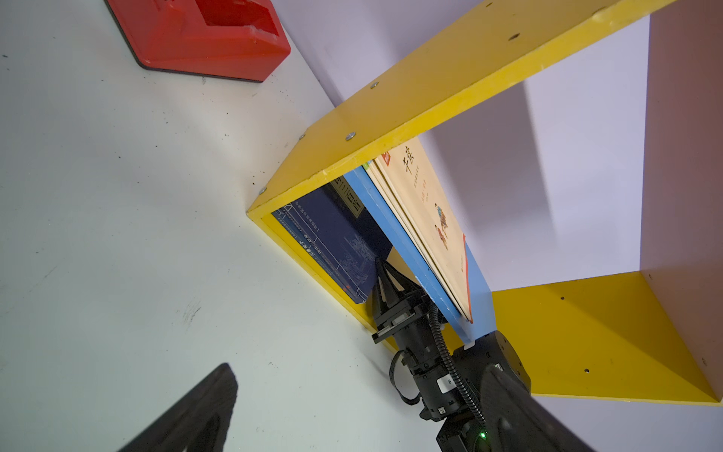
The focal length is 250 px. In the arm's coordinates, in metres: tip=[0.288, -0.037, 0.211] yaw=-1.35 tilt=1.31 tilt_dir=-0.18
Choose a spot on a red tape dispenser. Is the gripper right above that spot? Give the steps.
Red tape dispenser: pixel (203, 35)
Spot straight below the gripper: (148, 400)
Offset right in the image ≈ -0.097 m, ignoring height (the point only appears right of the landing spot because of the viewpoint)
Offset up in the image ≈ 0.254 m
Image right, in the arm's axes = (cos(yaw), sin(yaw)) = (cos(-1.35), sin(-1.35)) = (0.219, -0.976)
Image up, in the arm's axes = (-sin(yaw), cos(yaw)) = (0.976, 0.219)
Move = offset right × image right + offset up × image up = -0.097 × (0.219, -0.976) + 0.254 × (0.976, 0.219) = (0.227, 0.150) m
Target = tip + move = (0.288, -0.037) + (0.227, 0.150) = (0.515, 0.113) m
Distance to move = √(0.227² + 0.150²) = 0.272 m
Lined up (within 0.02 m)? 0.272 ≥ 0.02, so no
